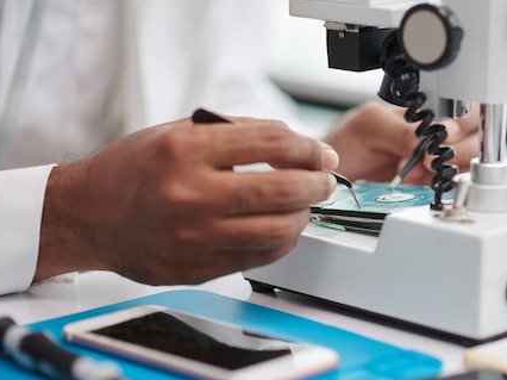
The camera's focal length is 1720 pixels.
Physically, the white smartphone is about 13.4 cm in length.
The silver shaft is roughly 1.4 cm across.
The camera is separated from the silver shaft by 92.5 cm.
